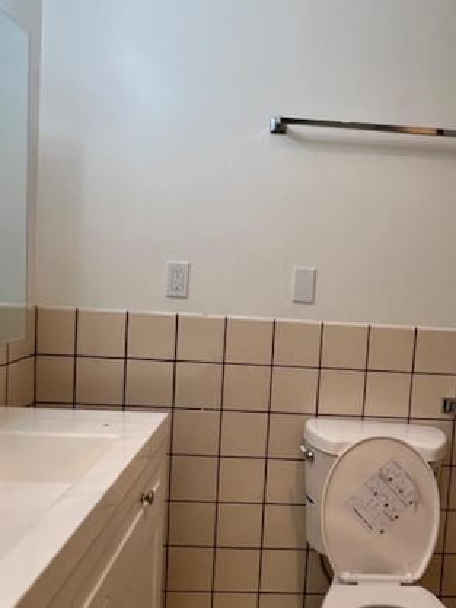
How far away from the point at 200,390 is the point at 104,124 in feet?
2.85

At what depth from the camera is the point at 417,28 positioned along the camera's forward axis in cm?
156

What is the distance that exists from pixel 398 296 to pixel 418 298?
0.07 metres

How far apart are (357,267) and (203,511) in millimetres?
945

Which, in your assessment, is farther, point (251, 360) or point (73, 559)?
point (251, 360)

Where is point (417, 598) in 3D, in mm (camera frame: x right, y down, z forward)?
(515, 798, 1332)

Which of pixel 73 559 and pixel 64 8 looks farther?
pixel 64 8

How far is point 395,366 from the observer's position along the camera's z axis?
5.35 feet

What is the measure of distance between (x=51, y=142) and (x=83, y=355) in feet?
2.15

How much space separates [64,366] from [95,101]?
2.69ft

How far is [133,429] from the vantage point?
55.8 inches

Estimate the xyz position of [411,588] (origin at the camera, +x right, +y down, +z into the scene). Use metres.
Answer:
(0.51, 0.79, 1.38)

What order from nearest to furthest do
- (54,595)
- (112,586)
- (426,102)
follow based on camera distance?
(54,595) → (112,586) → (426,102)

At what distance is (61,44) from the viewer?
1.68 m

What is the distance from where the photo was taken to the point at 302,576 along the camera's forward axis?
67.8 inches

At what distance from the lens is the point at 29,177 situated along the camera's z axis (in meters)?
1.67

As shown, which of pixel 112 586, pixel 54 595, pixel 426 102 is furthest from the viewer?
pixel 426 102

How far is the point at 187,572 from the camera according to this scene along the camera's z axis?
69.7 inches

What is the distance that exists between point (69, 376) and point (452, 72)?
1.55 meters

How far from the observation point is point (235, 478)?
1720mm

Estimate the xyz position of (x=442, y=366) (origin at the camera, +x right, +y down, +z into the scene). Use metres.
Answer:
(0.71, 0.21, 1.62)

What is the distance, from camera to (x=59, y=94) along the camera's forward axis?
1688mm
